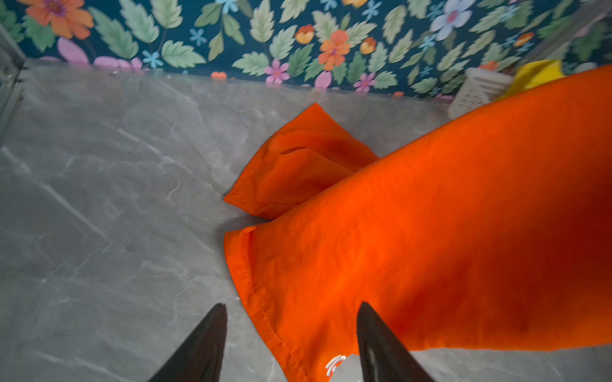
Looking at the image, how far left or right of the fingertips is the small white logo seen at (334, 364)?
Right by 0.046 metres.
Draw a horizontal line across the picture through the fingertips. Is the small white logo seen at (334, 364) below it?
Yes.
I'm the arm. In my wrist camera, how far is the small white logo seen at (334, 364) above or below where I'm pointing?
Down by 0.173 metres.
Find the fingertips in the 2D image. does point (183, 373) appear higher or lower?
Lower.
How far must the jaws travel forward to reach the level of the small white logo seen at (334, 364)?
Roughly 0.068 metres.
